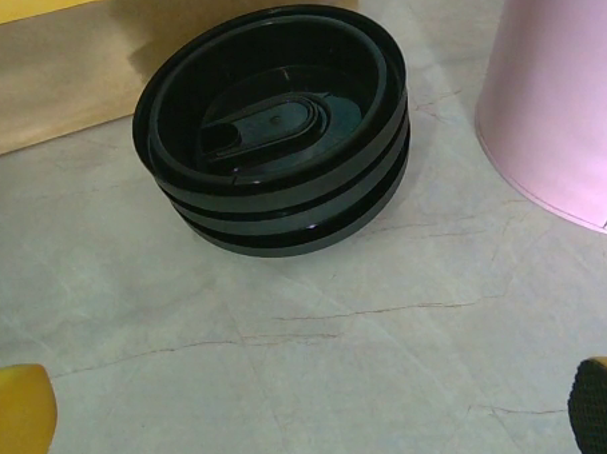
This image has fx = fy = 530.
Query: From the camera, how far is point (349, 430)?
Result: 15.1 cm
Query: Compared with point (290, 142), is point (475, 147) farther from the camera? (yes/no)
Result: Yes
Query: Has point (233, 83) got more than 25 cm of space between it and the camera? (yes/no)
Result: No
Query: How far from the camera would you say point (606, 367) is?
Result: 8.5 cm
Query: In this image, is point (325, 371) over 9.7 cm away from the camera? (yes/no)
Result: Yes
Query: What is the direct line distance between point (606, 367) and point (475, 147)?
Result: 13.6 cm
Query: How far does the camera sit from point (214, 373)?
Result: 16.3 cm
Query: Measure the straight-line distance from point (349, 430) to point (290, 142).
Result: 9.0 cm
